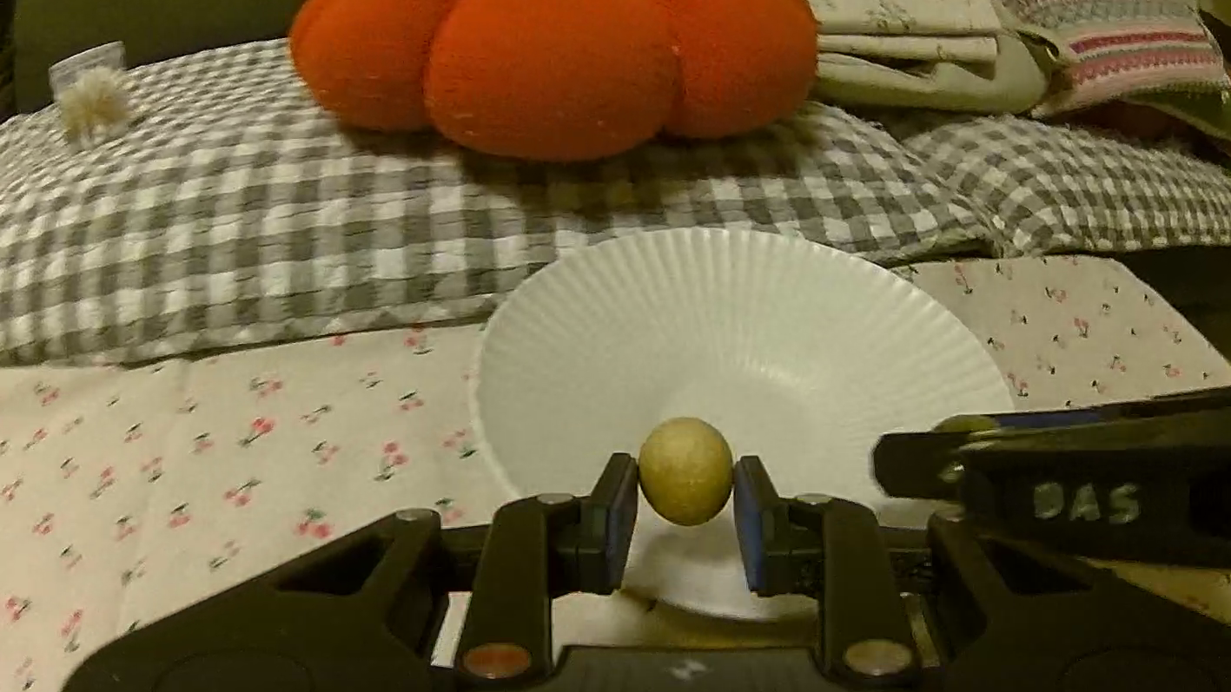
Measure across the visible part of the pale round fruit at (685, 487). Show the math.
Actual size ≈ 2.6 cm
Edges: (685, 418), (685, 525)
Apparent size = 525 - 418 = 107 px
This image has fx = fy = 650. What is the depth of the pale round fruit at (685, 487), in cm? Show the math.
Distance from the camera = focal length · actual size / apparent size = 650 · 2.6 / 107 = 15.8 cm
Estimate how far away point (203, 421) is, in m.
0.231
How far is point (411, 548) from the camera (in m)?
0.081
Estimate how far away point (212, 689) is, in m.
0.043
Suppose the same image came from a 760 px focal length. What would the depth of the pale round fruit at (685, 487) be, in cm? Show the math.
Distance from the camera = focal length · actual size / apparent size = 760 · 2.6 / 107 = 18.5 cm
